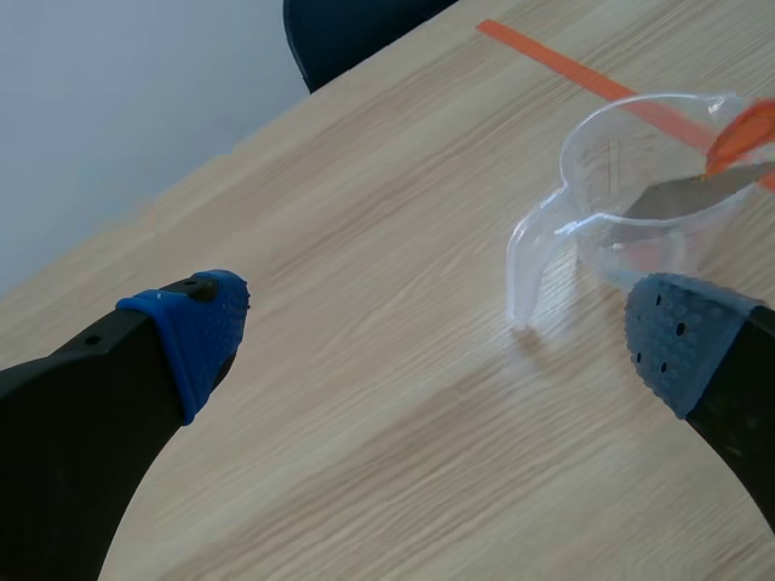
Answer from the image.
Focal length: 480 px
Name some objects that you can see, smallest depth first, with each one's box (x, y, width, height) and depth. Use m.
clear plastic measuring cup: [506, 93, 247, 231], 0.291 m
dark chair: [285, 0, 172, 92], 0.587 m

